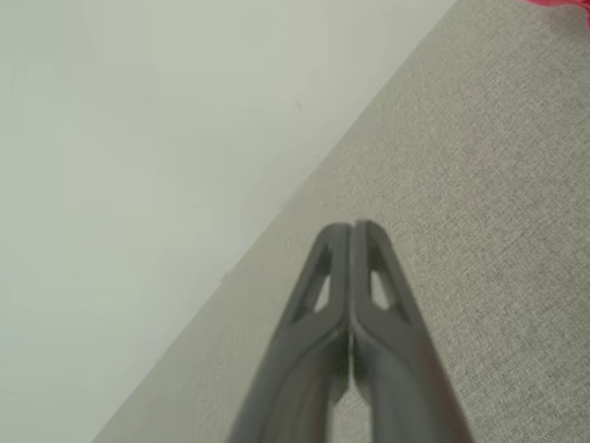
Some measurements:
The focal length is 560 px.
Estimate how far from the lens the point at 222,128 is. 24.6 in
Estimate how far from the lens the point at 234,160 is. 25.4 in
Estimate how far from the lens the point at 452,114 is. 13.7 in
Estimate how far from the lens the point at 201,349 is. 20.1 in
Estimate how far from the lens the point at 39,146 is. 25.2 in
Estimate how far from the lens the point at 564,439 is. 6.7 in
